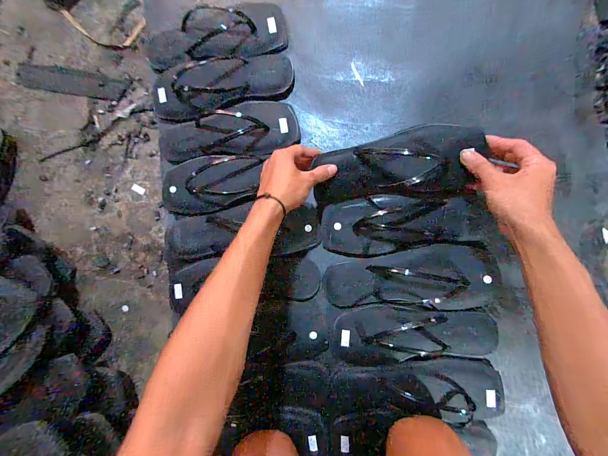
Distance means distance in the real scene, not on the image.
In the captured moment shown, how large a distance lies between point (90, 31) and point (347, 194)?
564 mm

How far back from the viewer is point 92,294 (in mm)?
490

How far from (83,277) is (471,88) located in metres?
0.74

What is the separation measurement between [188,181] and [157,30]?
291mm

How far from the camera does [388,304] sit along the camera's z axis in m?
0.43

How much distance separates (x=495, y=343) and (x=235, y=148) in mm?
519

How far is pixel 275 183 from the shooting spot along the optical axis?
33.1 centimetres

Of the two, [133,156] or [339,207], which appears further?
[133,156]

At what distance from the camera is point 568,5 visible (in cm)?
37.9

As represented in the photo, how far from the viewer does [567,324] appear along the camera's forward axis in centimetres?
26.8

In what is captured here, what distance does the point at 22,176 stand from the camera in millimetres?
527

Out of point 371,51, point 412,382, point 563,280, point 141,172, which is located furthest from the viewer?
point 141,172

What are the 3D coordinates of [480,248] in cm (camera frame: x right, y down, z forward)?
(26.3, 3.0, 40.4)

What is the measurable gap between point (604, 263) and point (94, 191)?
856 millimetres

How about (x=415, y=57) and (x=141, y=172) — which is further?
(x=141, y=172)

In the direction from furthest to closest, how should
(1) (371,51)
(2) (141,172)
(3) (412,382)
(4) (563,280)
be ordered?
(2) (141,172)
(1) (371,51)
(3) (412,382)
(4) (563,280)

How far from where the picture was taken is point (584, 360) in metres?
0.26

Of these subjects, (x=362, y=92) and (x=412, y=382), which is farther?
(x=362, y=92)

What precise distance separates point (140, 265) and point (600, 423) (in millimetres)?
636

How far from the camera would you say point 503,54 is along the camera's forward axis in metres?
0.41

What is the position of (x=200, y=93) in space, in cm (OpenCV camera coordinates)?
(-17.7, -23.0, 46.3)

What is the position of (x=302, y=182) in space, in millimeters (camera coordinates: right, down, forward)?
(-2, -58, 349)

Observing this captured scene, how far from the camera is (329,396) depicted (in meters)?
0.41
